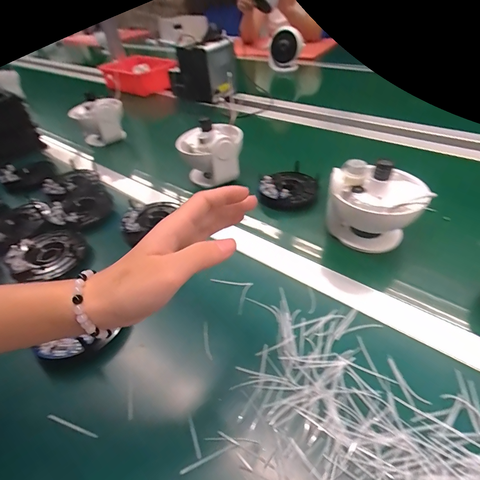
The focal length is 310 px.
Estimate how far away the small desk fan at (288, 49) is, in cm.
114.9
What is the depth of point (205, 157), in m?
0.518
